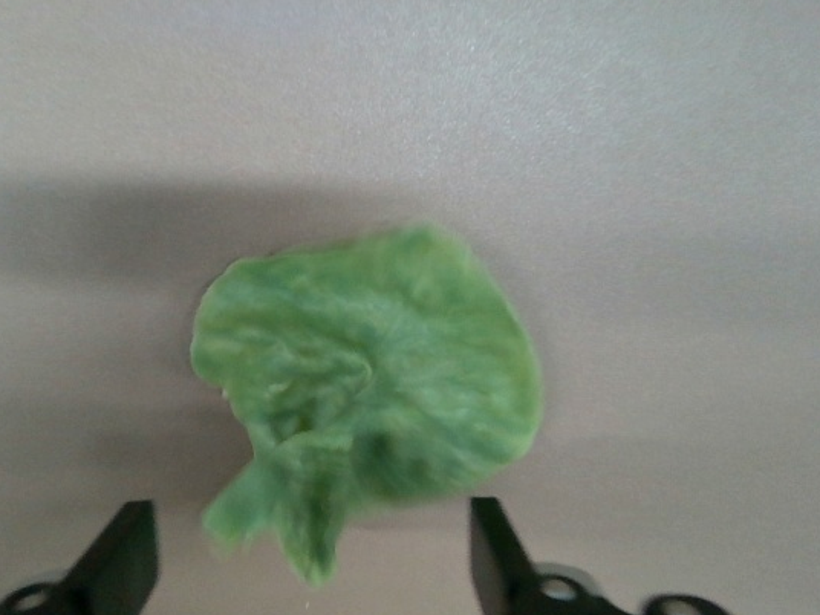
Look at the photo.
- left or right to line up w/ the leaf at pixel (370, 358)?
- right
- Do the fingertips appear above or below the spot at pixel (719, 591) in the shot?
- above
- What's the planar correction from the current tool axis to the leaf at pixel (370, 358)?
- 0.017 m right; 0.036 m up
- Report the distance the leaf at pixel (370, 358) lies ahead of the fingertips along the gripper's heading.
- approximately 0.033 m
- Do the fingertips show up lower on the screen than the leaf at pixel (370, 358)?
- yes
